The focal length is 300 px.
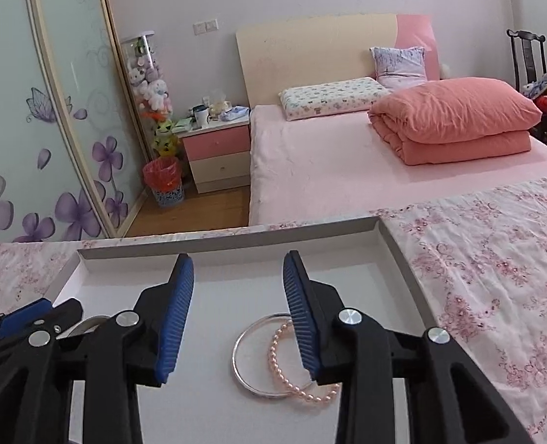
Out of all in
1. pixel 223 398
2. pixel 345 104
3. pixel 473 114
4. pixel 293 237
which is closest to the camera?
pixel 223 398

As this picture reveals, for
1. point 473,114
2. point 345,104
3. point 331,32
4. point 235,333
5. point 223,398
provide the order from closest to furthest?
1. point 223,398
2. point 235,333
3. point 473,114
4. point 345,104
5. point 331,32

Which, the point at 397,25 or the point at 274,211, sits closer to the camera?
the point at 274,211

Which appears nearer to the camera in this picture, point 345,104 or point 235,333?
point 235,333

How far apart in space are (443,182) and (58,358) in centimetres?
108.3

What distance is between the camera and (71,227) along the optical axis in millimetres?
1265

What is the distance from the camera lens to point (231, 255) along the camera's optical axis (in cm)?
28.6

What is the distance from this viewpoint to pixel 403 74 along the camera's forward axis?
174.1 centimetres

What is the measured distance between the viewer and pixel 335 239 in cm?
27.9

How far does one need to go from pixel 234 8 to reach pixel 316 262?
204.9cm

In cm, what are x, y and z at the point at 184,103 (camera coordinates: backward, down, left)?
(-202.0, -85.9, 64.4)

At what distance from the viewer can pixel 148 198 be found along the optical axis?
209.5cm

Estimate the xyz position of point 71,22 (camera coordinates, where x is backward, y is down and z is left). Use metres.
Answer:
(-1.170, -1.131, 1.153)

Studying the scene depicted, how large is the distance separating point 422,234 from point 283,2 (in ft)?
6.66

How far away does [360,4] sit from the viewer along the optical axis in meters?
1.67

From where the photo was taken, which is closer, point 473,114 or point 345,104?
point 473,114

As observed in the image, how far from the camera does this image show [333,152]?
1223mm

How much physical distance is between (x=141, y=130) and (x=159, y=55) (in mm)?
594

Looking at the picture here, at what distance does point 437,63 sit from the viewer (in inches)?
70.37

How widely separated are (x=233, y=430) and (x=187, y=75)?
2.19 meters

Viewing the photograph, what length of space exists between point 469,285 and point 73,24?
2026 mm

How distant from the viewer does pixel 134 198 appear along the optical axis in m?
1.93

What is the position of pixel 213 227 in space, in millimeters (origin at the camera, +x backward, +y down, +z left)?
(-1691, 34, 339)
